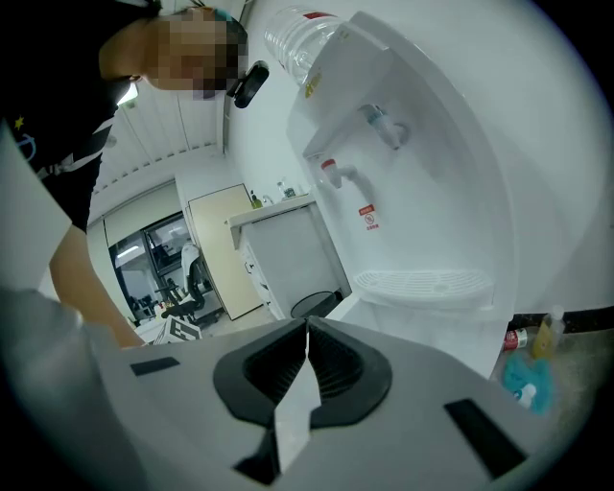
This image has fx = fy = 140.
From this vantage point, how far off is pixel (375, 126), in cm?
12.7 centimeters or so.
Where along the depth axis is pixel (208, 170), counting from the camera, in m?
About 2.077 meters.
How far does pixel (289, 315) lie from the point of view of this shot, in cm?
It's about 68.0 centimeters away.
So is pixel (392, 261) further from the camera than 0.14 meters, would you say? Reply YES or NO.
YES.
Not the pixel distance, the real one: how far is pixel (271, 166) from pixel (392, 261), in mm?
Around 1213 millimeters, point to point.
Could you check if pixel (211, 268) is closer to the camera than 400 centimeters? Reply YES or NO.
YES.
